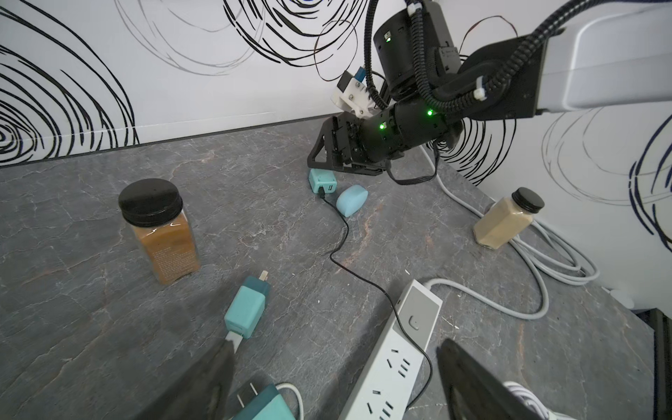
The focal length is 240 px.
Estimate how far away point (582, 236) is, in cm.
48.5
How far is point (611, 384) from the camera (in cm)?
32.1
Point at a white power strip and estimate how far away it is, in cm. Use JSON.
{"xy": [379, 398], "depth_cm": 21.4}
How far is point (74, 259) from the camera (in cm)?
24.9
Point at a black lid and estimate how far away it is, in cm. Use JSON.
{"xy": [150, 200], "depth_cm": 19.6}
